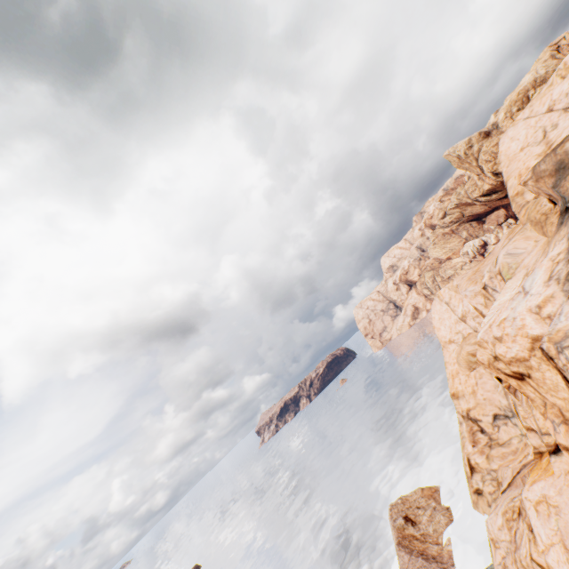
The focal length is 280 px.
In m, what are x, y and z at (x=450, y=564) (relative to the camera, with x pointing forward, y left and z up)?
(29.14, -16.98, -28.73)

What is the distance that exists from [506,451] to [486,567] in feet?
35.9

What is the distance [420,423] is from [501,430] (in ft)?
91.0

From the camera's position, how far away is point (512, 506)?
21.2 meters

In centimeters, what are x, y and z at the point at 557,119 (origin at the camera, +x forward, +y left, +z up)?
(2598, -2497, 1506)

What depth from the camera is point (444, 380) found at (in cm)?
6612

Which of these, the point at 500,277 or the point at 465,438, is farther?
the point at 465,438

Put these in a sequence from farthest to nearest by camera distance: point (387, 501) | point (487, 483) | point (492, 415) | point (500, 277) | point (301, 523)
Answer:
1. point (301, 523)
2. point (387, 501)
3. point (492, 415)
4. point (487, 483)
5. point (500, 277)

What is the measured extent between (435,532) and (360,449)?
3832 centimetres

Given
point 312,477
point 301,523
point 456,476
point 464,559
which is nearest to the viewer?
point 464,559

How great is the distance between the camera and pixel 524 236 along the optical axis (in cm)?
2317

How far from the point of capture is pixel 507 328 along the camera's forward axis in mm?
13508

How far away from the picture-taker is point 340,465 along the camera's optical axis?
7131cm

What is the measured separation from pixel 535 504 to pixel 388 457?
45.4 m

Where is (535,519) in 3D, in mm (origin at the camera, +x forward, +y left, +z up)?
(16938, -14953, -14000)

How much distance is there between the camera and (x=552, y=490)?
1644cm

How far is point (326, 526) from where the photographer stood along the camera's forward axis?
53094mm

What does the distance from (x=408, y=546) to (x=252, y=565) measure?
161 ft

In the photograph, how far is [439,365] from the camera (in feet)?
249

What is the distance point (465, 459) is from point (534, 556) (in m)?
19.3

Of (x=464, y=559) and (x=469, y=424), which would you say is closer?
(x=464, y=559)

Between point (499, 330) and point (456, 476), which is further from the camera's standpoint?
point (456, 476)

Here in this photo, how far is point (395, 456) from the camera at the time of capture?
55000 mm
